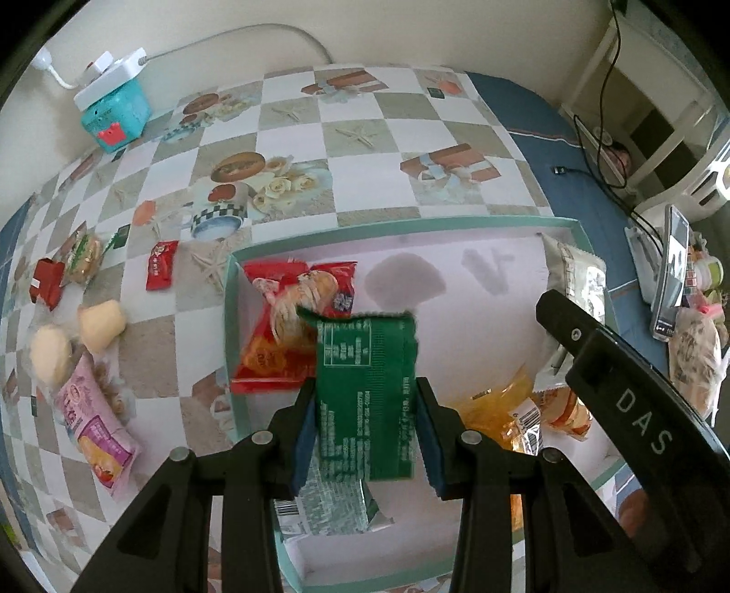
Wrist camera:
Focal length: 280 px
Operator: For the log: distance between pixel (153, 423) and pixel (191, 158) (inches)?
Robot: 9.8 in
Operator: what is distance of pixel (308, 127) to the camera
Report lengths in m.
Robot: 0.230 m
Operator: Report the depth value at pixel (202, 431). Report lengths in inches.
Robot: 6.1 in
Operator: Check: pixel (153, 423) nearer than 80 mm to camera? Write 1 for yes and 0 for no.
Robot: 0
